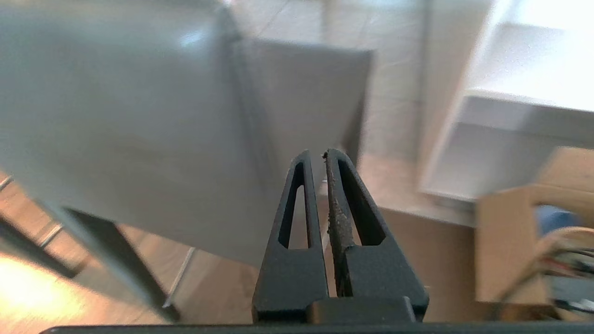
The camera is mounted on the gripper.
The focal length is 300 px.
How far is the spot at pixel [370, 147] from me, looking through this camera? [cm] 116.0
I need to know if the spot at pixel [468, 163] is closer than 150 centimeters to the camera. Yes
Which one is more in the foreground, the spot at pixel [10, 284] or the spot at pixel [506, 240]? spot at pixel [506, 240]
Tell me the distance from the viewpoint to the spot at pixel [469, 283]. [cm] 81.7
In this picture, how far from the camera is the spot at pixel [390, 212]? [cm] 97.7
